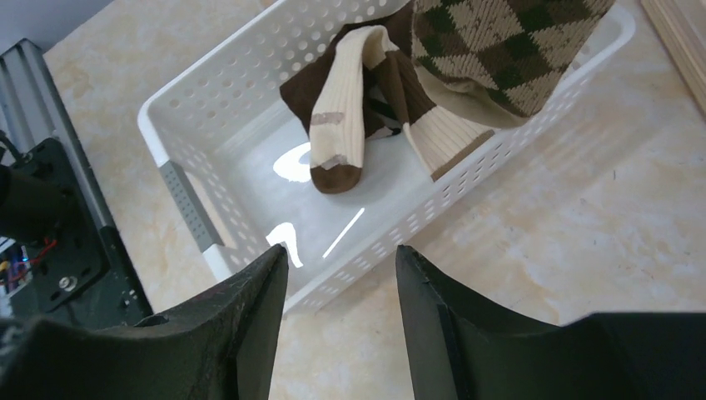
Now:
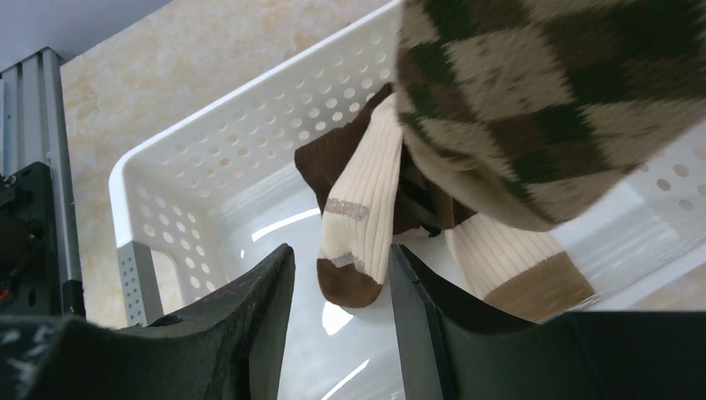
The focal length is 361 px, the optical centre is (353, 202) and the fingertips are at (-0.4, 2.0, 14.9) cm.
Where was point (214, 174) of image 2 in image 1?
[216, 116]
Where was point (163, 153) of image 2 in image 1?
[175, 98]
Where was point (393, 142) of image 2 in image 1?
[355, 60]
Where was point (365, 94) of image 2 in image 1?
[329, 36]
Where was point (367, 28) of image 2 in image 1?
out of view
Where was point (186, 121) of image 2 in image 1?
[190, 69]
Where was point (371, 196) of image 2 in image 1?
[344, 103]
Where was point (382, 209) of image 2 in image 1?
[354, 111]
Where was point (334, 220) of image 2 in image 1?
[319, 130]
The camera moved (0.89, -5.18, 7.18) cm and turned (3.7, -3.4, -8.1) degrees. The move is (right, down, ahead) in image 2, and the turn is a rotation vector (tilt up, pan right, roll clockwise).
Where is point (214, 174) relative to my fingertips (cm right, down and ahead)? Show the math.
In image 1: (216, 116)
Lens distortion: small
Corrected for the turn = (216, 116) rotated by (-3.7, 3.4, 8.1) degrees = (253, 125)
Shift in y = 125 − 174 = -49 px
Pixels from centre = 125 − 202 = -77 px
Depth = (focal length × move down − pixels from centre × move ahead) / shift = (361 × (-5.18) − (-77) × 7.18) / (-49) = (-1869.98 − (-552.86)) / (-49) = -1317.12 / (-49) = 26.9 cm
Right of the camera = (x − centre x) × depth / focal length = (214 − 353) × 26.9 / 361 = -10.4 cm
Down from the camera = (y − centre y) × depth / focal length = (174 − 202) × 26.9 / 361 = -2.1 cm
Offset = (right, down, depth) − fingertips = (-10.4, -2.1, 26.9) − (-0.4, 2.0, 14.9) = (-10.0, -4.1, 12.0) cm
Would the fingertips close on that exact spot? no
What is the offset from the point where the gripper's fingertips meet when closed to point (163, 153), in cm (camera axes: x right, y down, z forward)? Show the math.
In image 1: (175, 98)
Lens distortion: small
Corrected for the turn = (175, 98) rotated by (-3.7, 3.4, 8.1) degrees = (218, 104)
Shift in x = 218 − 163 = 55 px
Pixels from centre = 218 − 353 = -135 px
Depth = (focal length × move right − pixels from centre × move ahead) / shift = (361 × 0.89 − (-135) × 7.18) / 55 = (321.29 − (-969.3)) / 55 = 1290.59 / 55 = 23.5 cm
Right of the camera = (x − centre x) × depth / focal length = (163 − 353) × 23.5 / 361 = -12.4 cm
Down from the camera = (y − centre y) × depth / focal length = (153 − 202) × 23.5 / 361 = -3.2 cm
Offset = (right, down, depth) − fingertips = (-12.4, -3.2, 23.5) − (-0.4, 2.0, 14.9) = (-12.0, -5.2, 8.6) cm
Would the fingertips close on that exact spot? no
